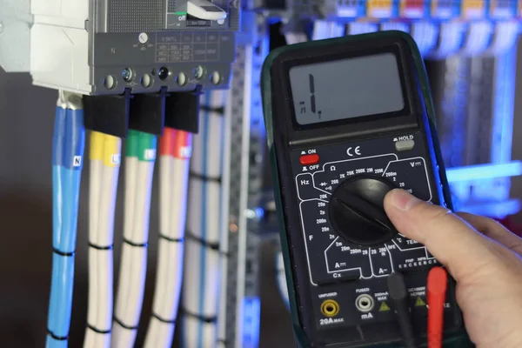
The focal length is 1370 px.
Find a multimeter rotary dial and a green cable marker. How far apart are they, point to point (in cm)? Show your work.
Multimeter rotary dial: at (362, 210), depth ≈ 79.0 cm
Green cable marker: at (141, 145), depth ≈ 89.3 cm
Difference across the image ≈ 14.2 cm
Depth difference = 89.3 − 79.0 = 10.3 cm
Distance = √(difference across the image² + depth difference²) = √(14.2² + 10.3²) = 17.5 cm
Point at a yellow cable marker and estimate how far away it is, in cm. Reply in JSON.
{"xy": [112, 150], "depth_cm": 87.6}
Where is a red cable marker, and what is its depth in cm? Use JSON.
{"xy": [176, 143], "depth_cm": 91.5}
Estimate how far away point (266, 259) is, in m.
1.02
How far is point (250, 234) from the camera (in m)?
0.97
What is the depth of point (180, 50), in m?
0.84
